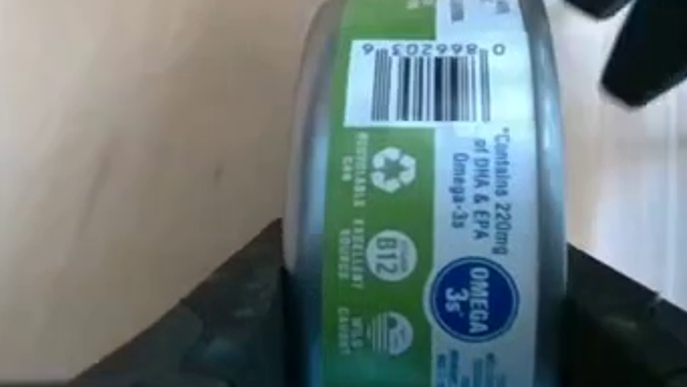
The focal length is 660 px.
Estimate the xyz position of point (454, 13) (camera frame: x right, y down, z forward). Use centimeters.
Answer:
(1.5, -2.5, 9.0)

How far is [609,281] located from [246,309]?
0.04m

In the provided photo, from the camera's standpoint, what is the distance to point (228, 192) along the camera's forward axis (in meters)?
0.14

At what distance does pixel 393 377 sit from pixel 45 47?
0.259 feet

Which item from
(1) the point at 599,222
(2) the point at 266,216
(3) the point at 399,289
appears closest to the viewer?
(3) the point at 399,289

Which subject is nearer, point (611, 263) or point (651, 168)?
point (611, 263)

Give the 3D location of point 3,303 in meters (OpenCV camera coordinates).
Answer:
(-0.054, 0.017, 0.103)

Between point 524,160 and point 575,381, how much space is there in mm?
26

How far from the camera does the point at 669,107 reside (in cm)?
34.5

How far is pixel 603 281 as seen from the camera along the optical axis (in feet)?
0.27

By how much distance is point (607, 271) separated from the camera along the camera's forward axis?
8.4cm

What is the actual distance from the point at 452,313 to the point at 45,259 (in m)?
0.07

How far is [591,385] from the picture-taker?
72mm

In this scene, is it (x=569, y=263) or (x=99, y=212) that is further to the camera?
(x=99, y=212)

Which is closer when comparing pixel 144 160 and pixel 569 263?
pixel 569 263

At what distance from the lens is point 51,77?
10.9 centimetres

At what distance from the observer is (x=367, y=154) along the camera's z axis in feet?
0.26

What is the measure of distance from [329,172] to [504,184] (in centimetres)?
2.1

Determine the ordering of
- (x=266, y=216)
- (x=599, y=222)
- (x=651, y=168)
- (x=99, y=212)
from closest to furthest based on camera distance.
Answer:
(x=99, y=212) < (x=266, y=216) < (x=599, y=222) < (x=651, y=168)

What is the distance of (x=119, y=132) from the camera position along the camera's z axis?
118 mm

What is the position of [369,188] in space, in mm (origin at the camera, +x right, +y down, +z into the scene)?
(3, -1, 80)

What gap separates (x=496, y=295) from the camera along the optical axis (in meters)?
0.08

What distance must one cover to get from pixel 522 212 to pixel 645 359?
21 mm
